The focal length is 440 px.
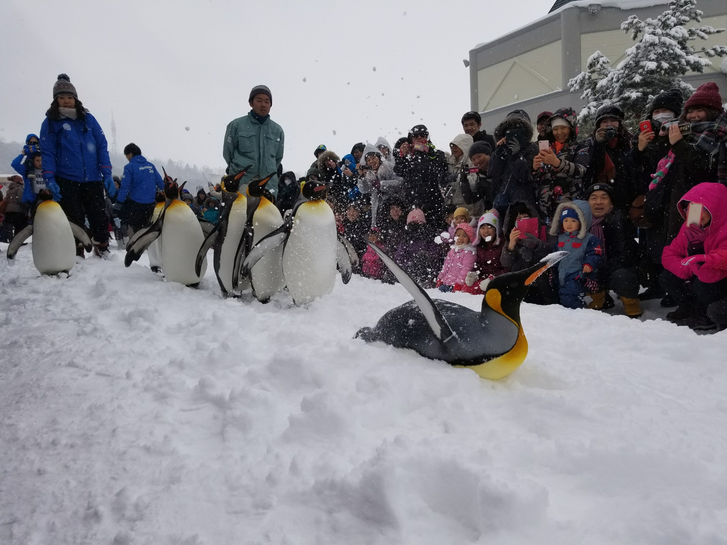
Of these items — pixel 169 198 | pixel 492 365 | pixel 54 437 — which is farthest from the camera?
pixel 169 198

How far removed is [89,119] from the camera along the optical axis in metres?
4.52

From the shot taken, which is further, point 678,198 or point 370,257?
point 370,257

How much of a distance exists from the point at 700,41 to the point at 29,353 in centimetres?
1949

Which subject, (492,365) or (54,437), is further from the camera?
(492,365)

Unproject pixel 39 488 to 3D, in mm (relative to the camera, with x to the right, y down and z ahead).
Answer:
(-748, 499, 1022)

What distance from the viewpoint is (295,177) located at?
258 inches

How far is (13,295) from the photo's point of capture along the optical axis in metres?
3.04

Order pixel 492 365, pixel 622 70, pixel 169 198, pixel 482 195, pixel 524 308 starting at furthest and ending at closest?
pixel 622 70, pixel 482 195, pixel 169 198, pixel 524 308, pixel 492 365

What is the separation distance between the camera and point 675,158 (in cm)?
307

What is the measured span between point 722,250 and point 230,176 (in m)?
3.26

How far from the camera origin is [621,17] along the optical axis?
1512 cm

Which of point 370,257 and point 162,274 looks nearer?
point 162,274

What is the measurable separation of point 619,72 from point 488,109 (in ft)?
29.1

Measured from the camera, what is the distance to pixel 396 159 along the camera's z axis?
5.09 metres

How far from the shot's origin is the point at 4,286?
134 inches

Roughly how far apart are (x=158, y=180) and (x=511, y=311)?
18.8ft

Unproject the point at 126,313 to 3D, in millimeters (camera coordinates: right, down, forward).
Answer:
(-1239, 214, 2312)

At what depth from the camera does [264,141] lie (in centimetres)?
412

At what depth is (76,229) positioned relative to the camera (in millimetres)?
4125

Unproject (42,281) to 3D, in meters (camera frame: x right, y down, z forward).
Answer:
(-2.54, 0.07, 3.49)

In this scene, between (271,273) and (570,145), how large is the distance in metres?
2.78

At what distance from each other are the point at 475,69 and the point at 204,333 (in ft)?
65.6
